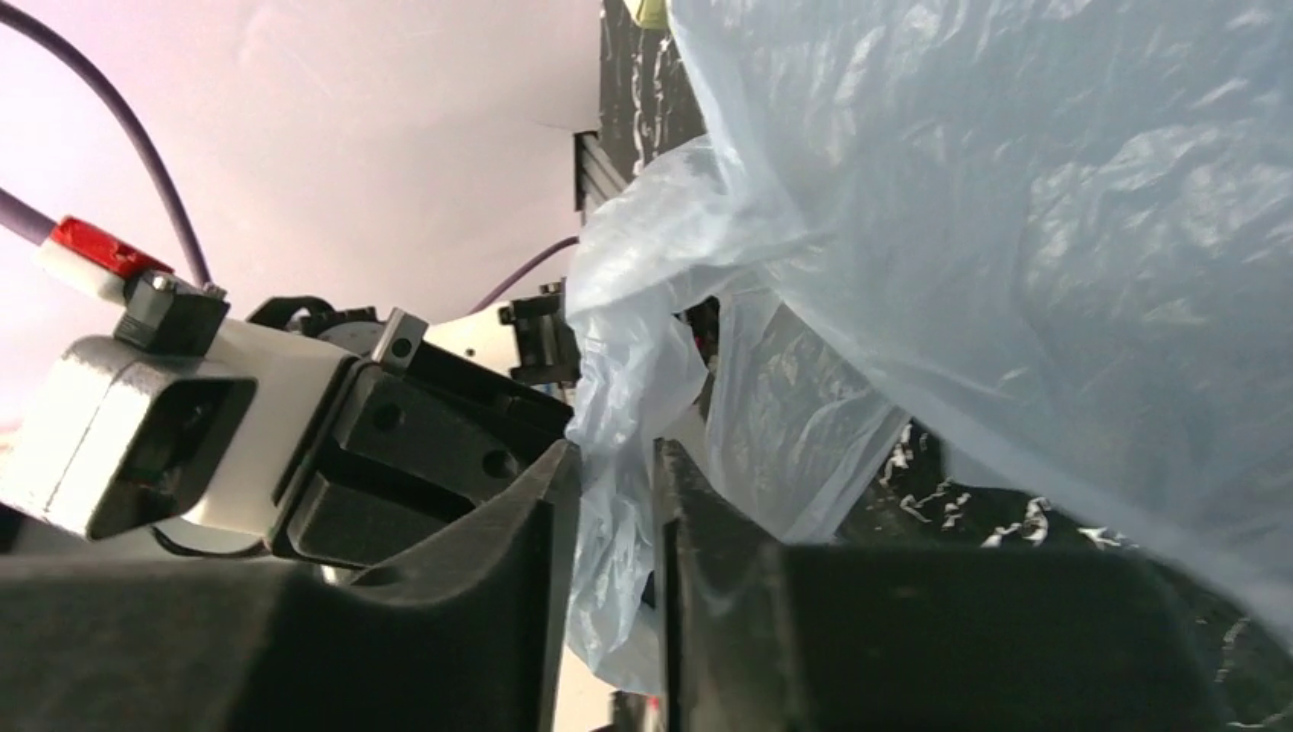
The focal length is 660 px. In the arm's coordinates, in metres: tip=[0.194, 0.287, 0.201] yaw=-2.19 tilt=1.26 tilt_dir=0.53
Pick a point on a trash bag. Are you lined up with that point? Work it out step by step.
Trash bag: pixel (985, 176)
Where the gripper would land if lowered straight down: (1145, 343)
Error right in the picture ≈ -0.044 m
Error up in the picture ≈ 0.044 m
Picture right, in the arm's axes = (cos(yaw), sin(yaw)) = (cos(-2.19), sin(-2.19)) = (-0.580, -0.814)
Picture up, in the arm's axes = (-sin(yaw), cos(yaw)) = (0.814, -0.580)
Move = error right · picture right + error up · picture up = -0.044 · (-0.580, -0.814) + 0.044 · (0.814, -0.580) = (0.061, 0.010) m
Goal = tip + move = (0.194, 0.287) + (0.061, 0.010) = (0.255, 0.297) m
Length of the move = √(0.061² + 0.010²) = 0.062 m
Lined up (within 0.02 m)? 0.062 ≥ 0.02, so no
